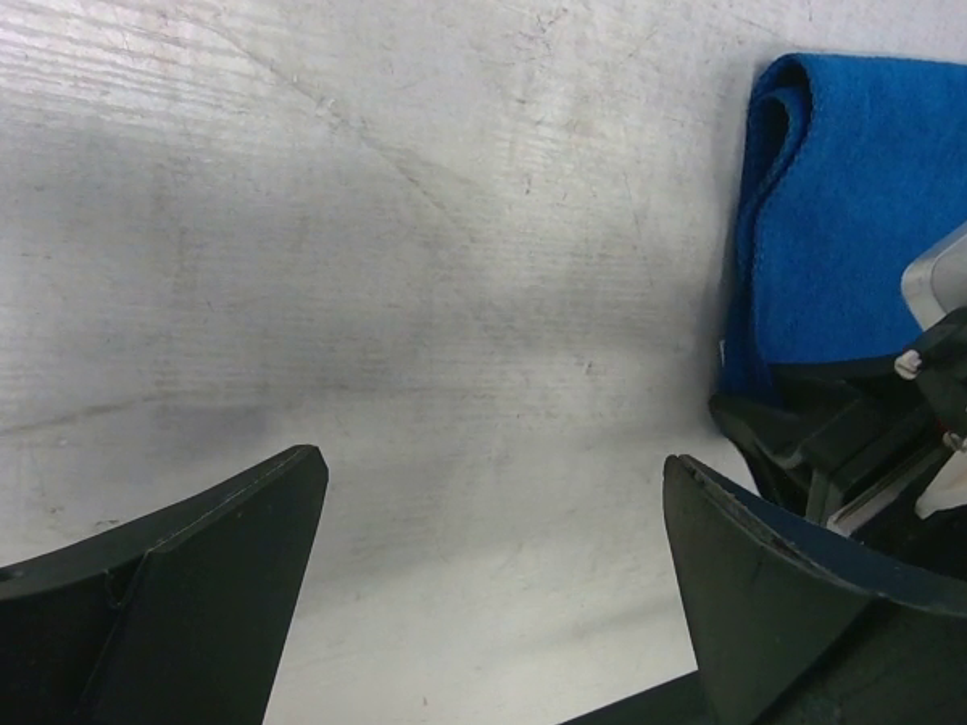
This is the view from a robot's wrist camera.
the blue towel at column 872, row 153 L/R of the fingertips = Right.
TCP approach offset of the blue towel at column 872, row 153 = 174mm.
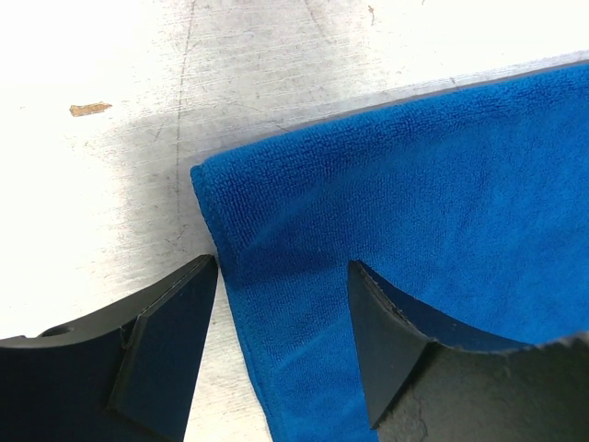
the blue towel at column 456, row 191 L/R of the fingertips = Right.
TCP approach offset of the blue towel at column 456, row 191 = 31mm.
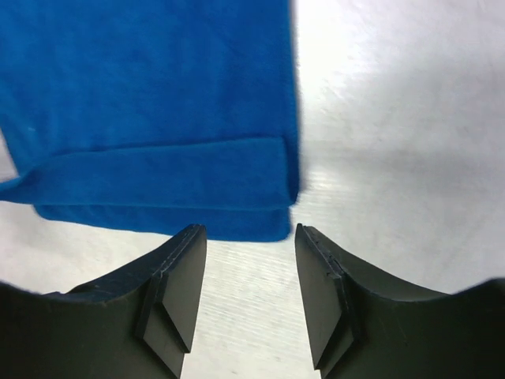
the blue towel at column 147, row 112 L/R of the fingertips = Left.
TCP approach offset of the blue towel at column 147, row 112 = 118mm.
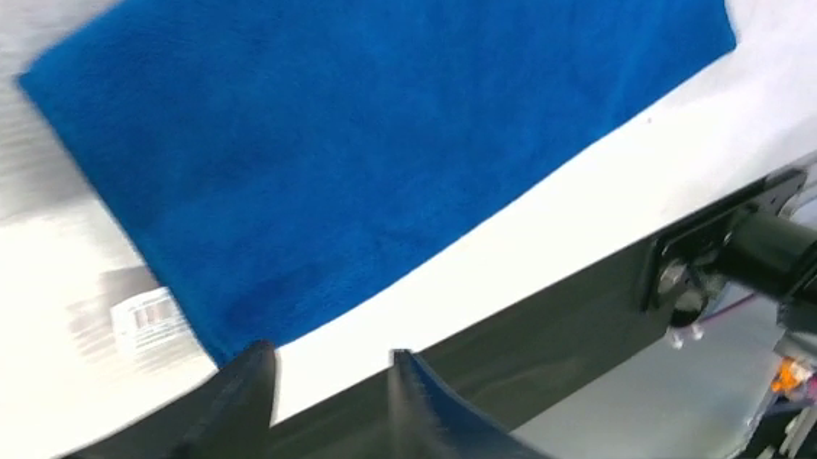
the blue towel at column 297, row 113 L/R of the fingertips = Left.
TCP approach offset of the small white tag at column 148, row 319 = 54mm.
